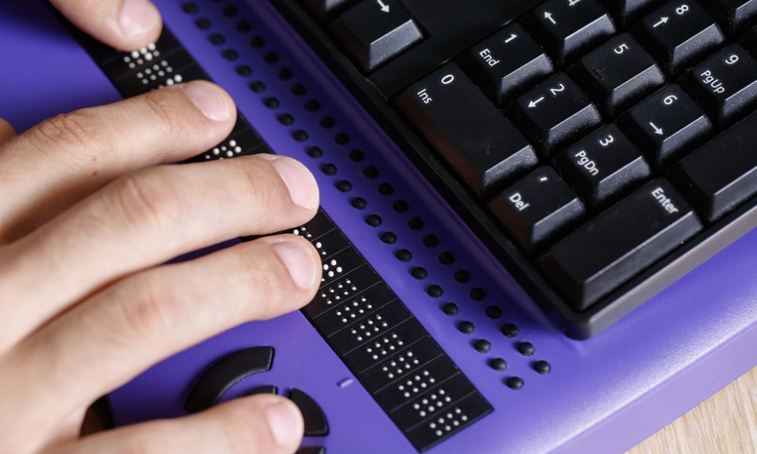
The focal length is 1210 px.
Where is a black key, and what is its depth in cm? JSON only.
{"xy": [619, 243], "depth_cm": 27.5}
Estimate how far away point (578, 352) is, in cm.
28.8
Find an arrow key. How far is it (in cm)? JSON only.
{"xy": [666, 126], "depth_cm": 28.3}
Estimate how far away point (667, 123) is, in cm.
28.4
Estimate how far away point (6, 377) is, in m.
0.272
